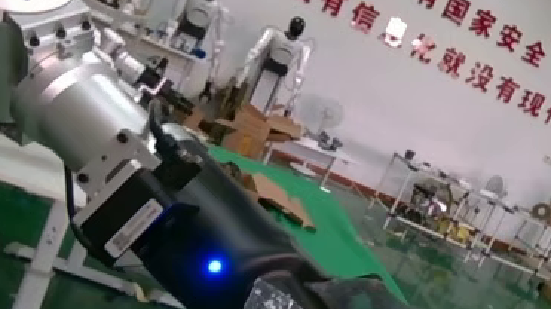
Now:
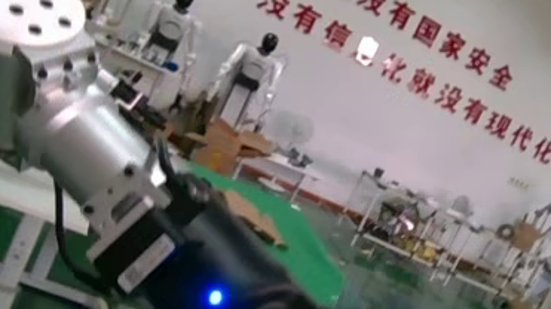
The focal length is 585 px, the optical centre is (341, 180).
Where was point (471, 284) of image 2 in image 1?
[506, 265]
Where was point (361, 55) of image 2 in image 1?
[390, 36]
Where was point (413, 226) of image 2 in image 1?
[446, 208]
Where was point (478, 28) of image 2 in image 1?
[509, 4]
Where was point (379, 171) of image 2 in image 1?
[410, 153]
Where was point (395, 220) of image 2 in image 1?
[428, 202]
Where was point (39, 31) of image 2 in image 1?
out of view
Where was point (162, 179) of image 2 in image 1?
[154, 142]
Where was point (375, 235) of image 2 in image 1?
[407, 217]
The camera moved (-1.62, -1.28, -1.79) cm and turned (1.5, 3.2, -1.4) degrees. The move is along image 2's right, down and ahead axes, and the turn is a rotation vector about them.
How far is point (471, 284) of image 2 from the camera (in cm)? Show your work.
Same point in image 1: (506, 265)
Lens distortion: small
Corrected for the turn = (506, 265) rotated by (-1.5, -3.2, 1.4) degrees = (470, 283)
Parallax in x = 470 - 471 = -1 px, too small to triangulate
Depth ≈ 677.5 cm
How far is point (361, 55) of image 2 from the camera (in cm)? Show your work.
Same point in image 1: (390, 36)
Lens distortion: small
Corrected for the turn = (390, 36) rotated by (-1.5, -3.2, 1.4) degrees = (360, 53)
Parallax in y = 53 - 55 = -2 px, too small to triangulate
Depth ≈ 694.2 cm
